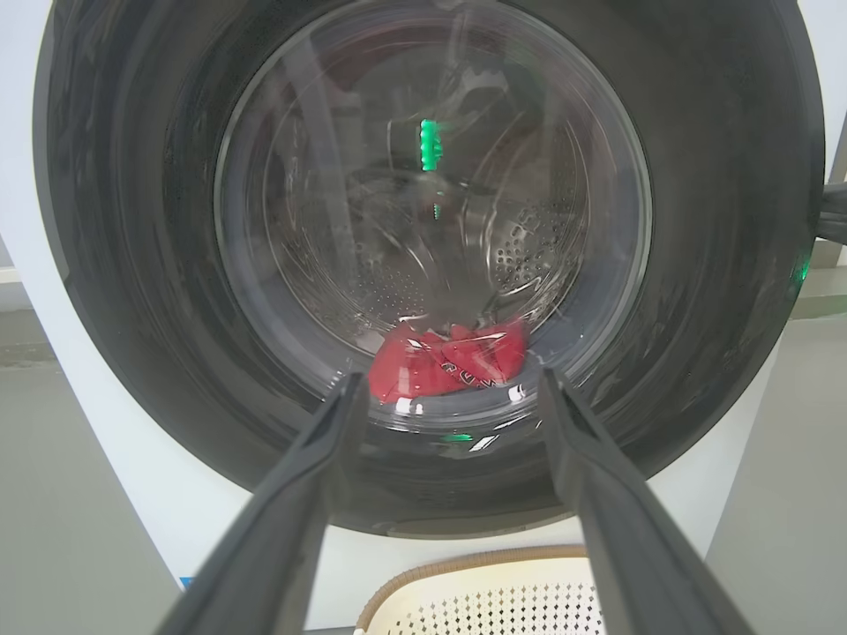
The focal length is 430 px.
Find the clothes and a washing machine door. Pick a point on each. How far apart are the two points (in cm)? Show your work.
Clothes: pixel (445, 362), depth ≈ 41.7 cm
Washing machine door: pixel (724, 264), depth ≈ 29.3 cm
Offset in the image plane ≈ 21.1 cm
Depth offset = 41.7 − 29.3 = 12.4 cm
Straight-line distance = √(offset in the image plane² + depth offset²) = √(21.1² + 12.4²) = 24.5 cm
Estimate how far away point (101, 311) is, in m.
0.27
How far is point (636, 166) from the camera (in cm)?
30.3
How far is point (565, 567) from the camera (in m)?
0.47
